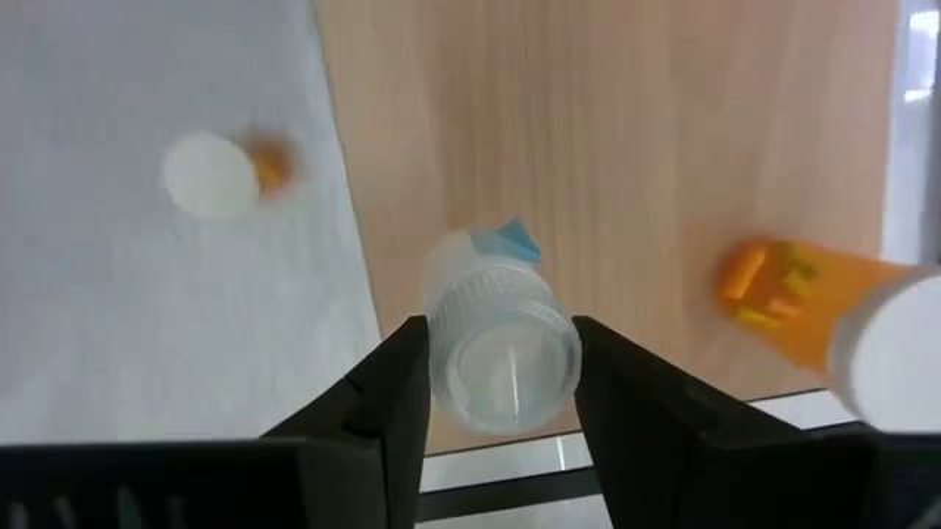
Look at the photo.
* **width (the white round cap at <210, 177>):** 4.7 cm
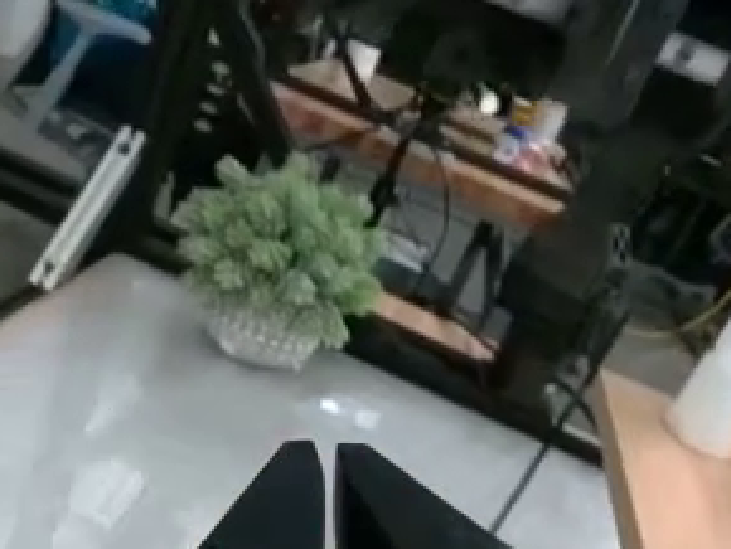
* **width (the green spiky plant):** 14.1 cm
